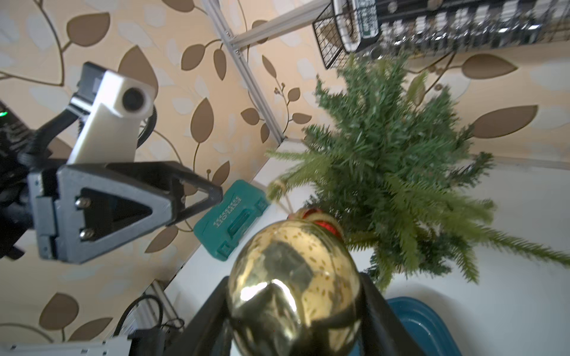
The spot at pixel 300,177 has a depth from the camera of 8 inches.
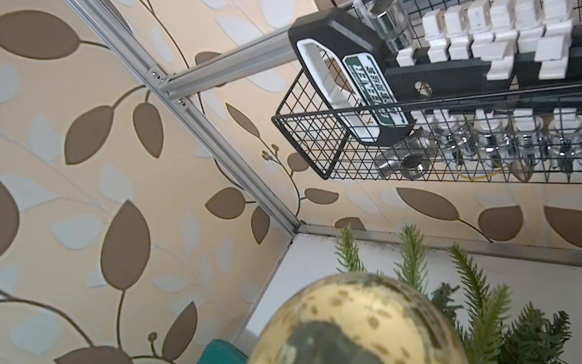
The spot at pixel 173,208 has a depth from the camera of 31 inches.
